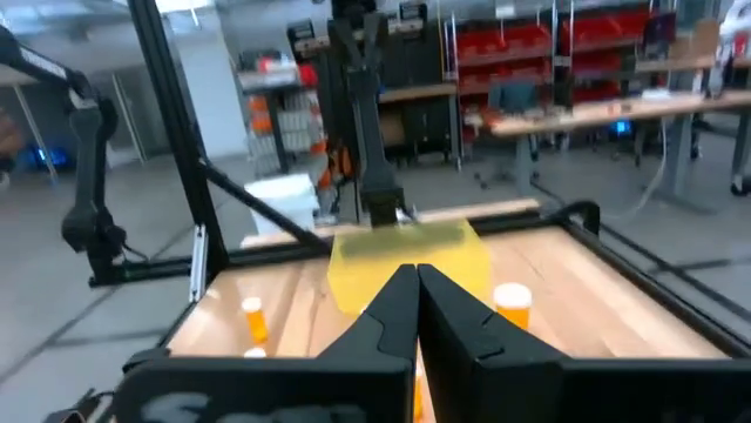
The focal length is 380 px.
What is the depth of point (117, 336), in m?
2.153
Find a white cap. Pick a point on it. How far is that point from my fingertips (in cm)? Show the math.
Where the fingertips would meet: at (414, 276), depth ~ 10.9 cm
White cap: at (512, 294), depth ~ 47.0 cm
Ahead = object depth - fingertip depth = 47.0 - 10.9 = 36.1 cm
Right of the fingertips ~ 15.6 cm
Down from the fingertips ~ 8.4 cm
Straight-line distance = sqrt(ahead**2 + right**2 + down**2) = sqrt(36.1**2 + 15.6**2 + 8.4**2) = 40.2 cm
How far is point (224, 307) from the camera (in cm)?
66.5
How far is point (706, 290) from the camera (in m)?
1.840
